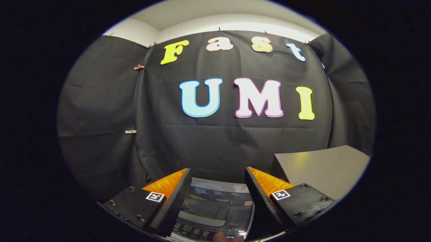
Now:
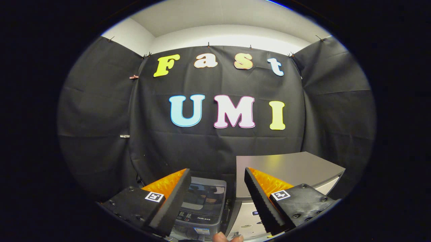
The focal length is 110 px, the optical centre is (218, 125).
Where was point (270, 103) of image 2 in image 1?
[297, 88]
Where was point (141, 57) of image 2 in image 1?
[146, 48]
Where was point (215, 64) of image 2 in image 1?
[231, 46]
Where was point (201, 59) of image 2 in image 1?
[214, 43]
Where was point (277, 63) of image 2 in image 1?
[296, 48]
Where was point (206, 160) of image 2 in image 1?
[226, 157]
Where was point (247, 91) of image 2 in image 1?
[271, 75]
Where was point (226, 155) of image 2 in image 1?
[250, 150]
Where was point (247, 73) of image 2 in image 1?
[268, 56]
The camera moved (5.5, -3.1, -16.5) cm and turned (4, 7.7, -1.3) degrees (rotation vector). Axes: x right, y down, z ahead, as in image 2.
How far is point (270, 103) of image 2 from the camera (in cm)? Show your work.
Same point in image 1: (297, 88)
Lens distortion: too large to triangulate
Estimated depth: about 93.3 cm
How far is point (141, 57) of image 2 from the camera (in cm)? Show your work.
Same point in image 1: (146, 48)
Lens distortion: too large to triangulate
Estimated depth: about 85.7 cm
